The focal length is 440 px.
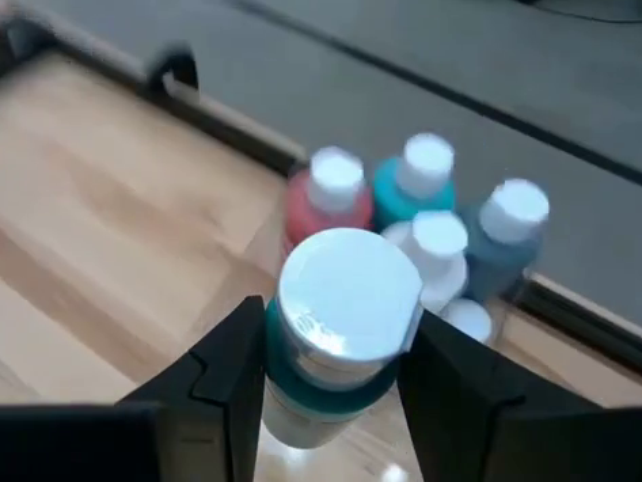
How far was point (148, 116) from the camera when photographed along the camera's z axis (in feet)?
1.500

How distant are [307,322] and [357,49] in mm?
2193

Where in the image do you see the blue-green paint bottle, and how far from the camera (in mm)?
[341, 337], 81 mm

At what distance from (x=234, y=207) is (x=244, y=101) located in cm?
149.3

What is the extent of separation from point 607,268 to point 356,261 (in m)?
1.794

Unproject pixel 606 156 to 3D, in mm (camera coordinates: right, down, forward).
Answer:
(1148, -340, 1861)

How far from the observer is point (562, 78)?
210.2 centimetres

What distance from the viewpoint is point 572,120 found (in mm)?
1955

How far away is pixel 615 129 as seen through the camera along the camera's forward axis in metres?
1.950

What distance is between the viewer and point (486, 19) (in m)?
2.298

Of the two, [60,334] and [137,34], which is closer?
[60,334]

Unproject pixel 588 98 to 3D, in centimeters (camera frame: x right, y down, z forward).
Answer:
(118.4, -63.4, 204.2)

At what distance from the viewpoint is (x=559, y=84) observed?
207.5cm

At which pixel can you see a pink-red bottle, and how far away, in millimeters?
(331, 200), 230 millimeters

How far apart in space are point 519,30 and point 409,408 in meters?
2.622

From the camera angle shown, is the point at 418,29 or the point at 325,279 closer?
the point at 325,279

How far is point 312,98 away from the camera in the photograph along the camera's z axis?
1844mm

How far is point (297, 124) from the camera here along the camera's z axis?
1.753 meters

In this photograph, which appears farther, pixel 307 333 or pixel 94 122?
pixel 94 122
